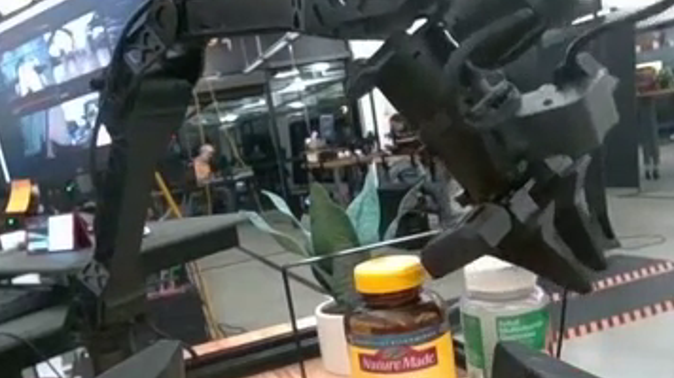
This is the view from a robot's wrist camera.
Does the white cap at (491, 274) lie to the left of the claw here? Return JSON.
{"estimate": false}
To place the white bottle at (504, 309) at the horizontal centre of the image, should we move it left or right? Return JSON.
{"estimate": "left"}
